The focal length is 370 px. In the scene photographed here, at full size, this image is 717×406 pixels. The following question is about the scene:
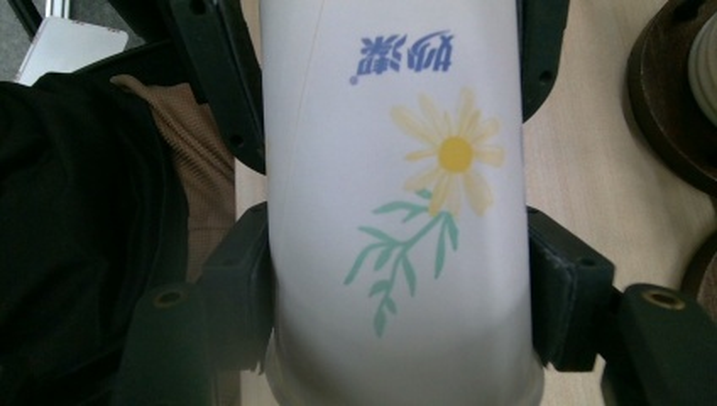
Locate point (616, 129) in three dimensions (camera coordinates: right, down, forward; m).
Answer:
(0.113, -0.032, 0.159)

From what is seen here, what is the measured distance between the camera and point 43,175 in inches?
8.70

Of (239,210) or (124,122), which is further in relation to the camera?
(124,122)

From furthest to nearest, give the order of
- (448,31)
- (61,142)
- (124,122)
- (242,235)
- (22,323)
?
(124,122) > (61,142) > (22,323) > (242,235) > (448,31)

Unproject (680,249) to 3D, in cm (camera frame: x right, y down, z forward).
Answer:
(12.9, 1.9, 14.6)

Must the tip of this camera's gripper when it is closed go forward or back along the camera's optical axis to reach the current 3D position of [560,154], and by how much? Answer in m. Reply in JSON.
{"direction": "forward", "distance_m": 0.048}

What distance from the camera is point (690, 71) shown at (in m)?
0.144

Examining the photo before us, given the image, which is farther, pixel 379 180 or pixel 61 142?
pixel 61 142

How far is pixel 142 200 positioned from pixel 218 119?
0.201 m

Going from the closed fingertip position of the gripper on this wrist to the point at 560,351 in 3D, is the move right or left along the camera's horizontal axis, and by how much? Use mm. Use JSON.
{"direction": "right", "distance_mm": 26}

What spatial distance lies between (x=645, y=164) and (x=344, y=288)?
6.34 inches

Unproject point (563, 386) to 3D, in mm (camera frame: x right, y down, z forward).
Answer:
(81, 72, 143)

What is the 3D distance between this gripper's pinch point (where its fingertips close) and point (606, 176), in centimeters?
10.8

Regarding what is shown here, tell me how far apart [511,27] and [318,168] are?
39 mm

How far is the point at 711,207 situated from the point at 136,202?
1.002 ft

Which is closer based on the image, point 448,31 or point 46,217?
point 448,31

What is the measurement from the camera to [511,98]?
59mm

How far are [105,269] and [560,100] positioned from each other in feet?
0.833

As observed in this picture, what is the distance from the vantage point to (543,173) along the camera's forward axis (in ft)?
0.526

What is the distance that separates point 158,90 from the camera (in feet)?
1.005

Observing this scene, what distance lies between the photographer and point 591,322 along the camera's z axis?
6.1cm

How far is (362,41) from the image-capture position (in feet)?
0.169

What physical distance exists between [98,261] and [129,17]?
0.328 m

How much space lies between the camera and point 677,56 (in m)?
0.149

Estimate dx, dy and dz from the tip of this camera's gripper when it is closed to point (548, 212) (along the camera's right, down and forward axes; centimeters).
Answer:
(7.3, -0.2, 4.5)

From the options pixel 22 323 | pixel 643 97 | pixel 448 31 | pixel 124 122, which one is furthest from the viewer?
pixel 124 122

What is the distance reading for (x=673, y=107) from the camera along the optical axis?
5.77 inches
